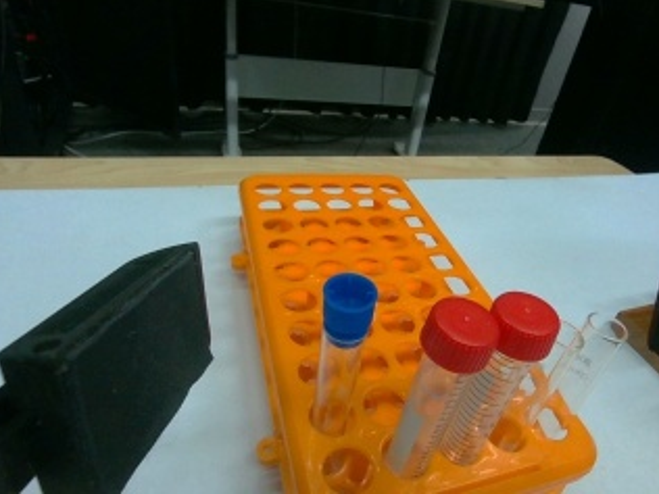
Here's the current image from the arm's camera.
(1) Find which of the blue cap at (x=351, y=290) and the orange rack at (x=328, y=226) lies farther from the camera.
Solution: Of the two, the blue cap at (x=351, y=290) and the orange rack at (x=328, y=226), the farther is the orange rack.
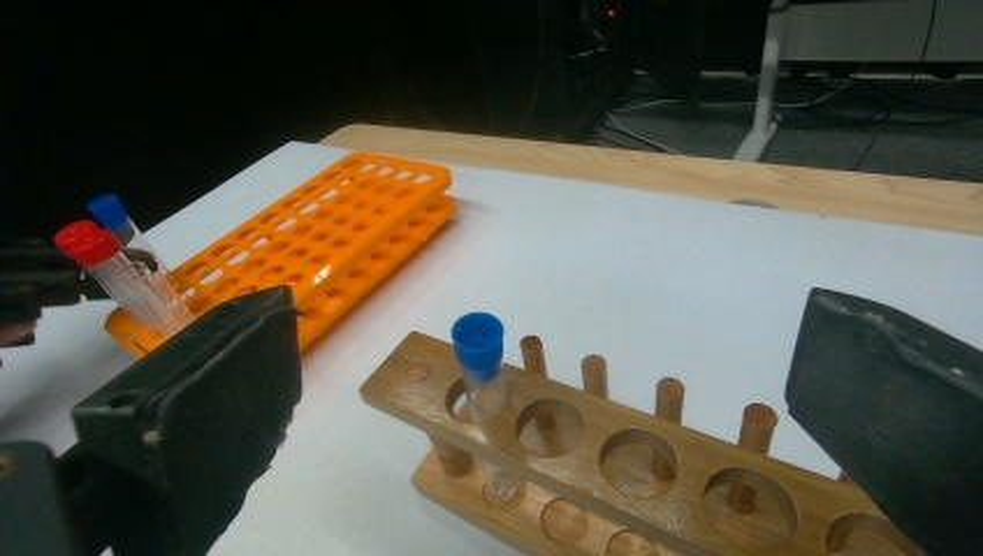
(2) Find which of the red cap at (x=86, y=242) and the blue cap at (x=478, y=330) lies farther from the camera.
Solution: Of the two, the red cap at (x=86, y=242) and the blue cap at (x=478, y=330), the farther is the red cap.
